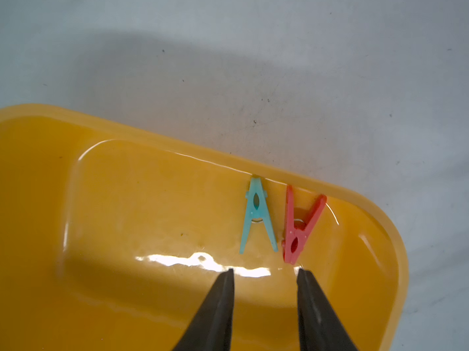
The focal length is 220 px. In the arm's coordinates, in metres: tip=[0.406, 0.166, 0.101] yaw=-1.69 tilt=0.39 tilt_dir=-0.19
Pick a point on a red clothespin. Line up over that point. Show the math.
Red clothespin: pixel (299, 230)
Going straight down, the gripper lands at: (266, 220)
Error right in the image: about 0.026 m
Error up in the image: about -0.005 m
Image right, in the arm's axes = (cos(yaw), sin(yaw)) = (cos(-1.69), sin(-1.69)) = (-0.119, -0.993)
Image up, in the arm's axes = (-sin(yaw), cos(yaw)) = (0.993, -0.119)
Move = error right * image right + error up * image up = 0.026 * (-0.119, -0.993) + (-0.005) * (0.993, -0.119) = (-0.008, -0.025) m
Goal = tip + move = (0.406, 0.166) + (-0.008, -0.025) = (0.398, 0.141) m
Length of the move = sqrt((-0.008)^2 + (-0.025)^2) = 0.026 m
Lined up before moving (within 0.02 m)? 0.026 >= 0.02, so no
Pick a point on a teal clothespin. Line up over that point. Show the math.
Teal clothespin: pixel (259, 216)
Going straight down, the gripper lands at: (266, 220)
Error right in the image: about -0.004 m
Error up in the image: about 0.003 m
Image right, in the arm's axes = (cos(yaw), sin(yaw)) = (cos(-1.69), sin(-1.69)) = (-0.119, -0.993)
Image up, in the arm's axes = (-sin(yaw), cos(yaw)) = (0.993, -0.119)
Move = error right * image right + error up * image up = -0.004 * (-0.119, -0.993) + 0.003 * (0.993, -0.119) = (0.003, 0.004) m
Goal = tip + move = (0.406, 0.166) + (0.003, 0.004) = (0.409, 0.170) m
Length of the move = sqrt(0.003^2 + 0.004^2) = 0.005 m
Lined up before moving (within 0.02 m)? 0.005 < 0.02, so yes
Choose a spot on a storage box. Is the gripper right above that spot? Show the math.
Storage box: pixel (128, 216)
Going straight down, the gripper lands at: (266, 220)
Error right in the image: about -0.107 m
Error up in the image: about 0.001 m
Image right, in the arm's axes = (cos(yaw), sin(yaw)) = (cos(-1.69), sin(-1.69)) = (-0.119, -0.993)
Image up, in the arm's axes = (-sin(yaw), cos(yaw)) = (0.993, -0.119)
Move = error right * image right + error up * image up = -0.107 * (-0.119, -0.993) + 0.001 * (0.993, -0.119) = (0.014, 0.106) m
Goal = tip + move = (0.406, 0.166) + (0.014, 0.106) = (0.420, 0.272) m
Length of the move = sqrt(0.014^2 + 0.106^2) = 0.107 m
Lined up (within 0.02 m)? 0.107 >= 0.02, so no
